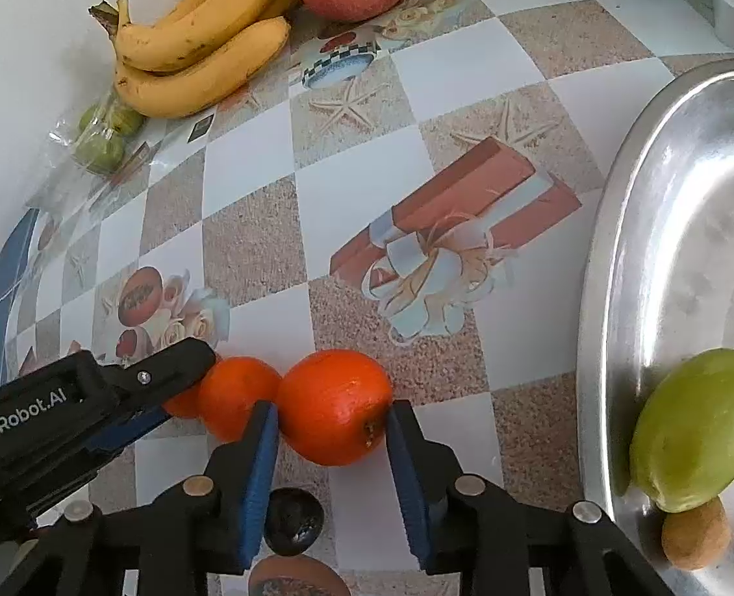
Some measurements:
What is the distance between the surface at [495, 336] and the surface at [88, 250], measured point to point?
They're about 32.6 centimeters apart.

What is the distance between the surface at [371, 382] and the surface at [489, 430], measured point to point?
They're about 4.5 centimeters apart.

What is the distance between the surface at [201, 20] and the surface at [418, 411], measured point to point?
They're about 27.5 centimeters apart.

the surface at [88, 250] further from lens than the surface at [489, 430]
Yes

